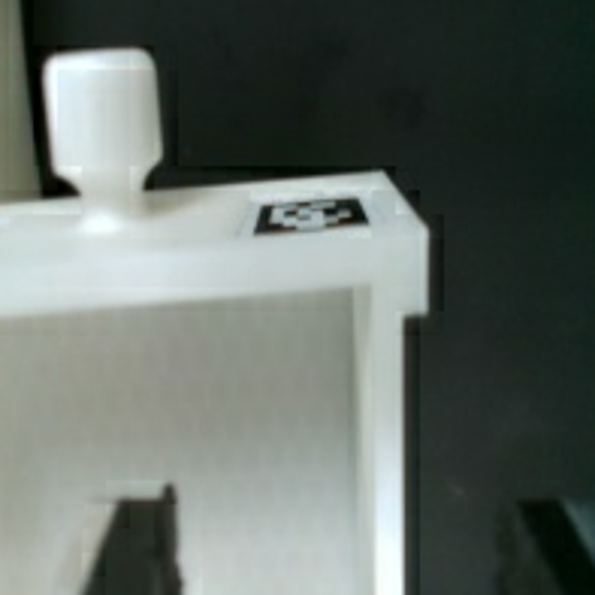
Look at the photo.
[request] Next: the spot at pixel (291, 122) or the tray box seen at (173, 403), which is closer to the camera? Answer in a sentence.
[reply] The tray box seen at (173, 403) is closer.
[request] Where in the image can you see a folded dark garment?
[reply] I don't see any folded dark garment in this image.
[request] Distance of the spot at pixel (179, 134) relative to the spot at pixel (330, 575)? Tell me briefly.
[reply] roughly 9.3 centimetres
